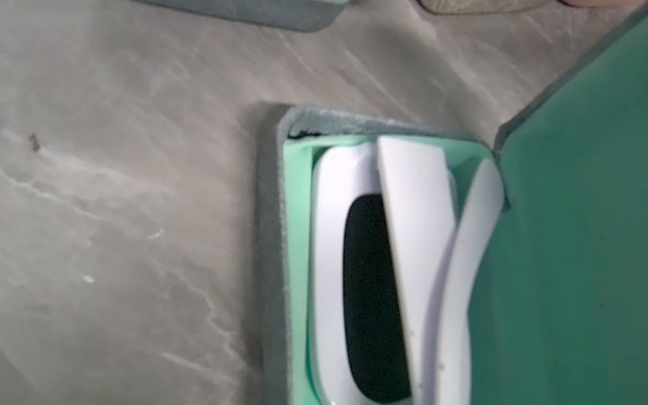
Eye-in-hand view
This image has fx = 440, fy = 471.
**How far from the camera would you say the white sunglasses @ (329,285) is?**
approximately 3.9 in

**Next, the distance between the surface at (167,44) and the white sunglasses @ (329,285).**
approximately 2.7 in

**How much farther from the camera is the surface at (462,16) than the surface at (310,139)?**
approximately 2.1 in

**For this image, determine the depth of the surface at (153,253).**
approximately 3.9 in

**Give me the range from the camera to the surface at (396,239).**
approximately 3.9 in

**I'd like the distance from the camera to the surface at (236,316).**
approximately 4.0 in

**From the surface at (396,239), how far is the surface at (153,253)?**
approximately 2.2 in

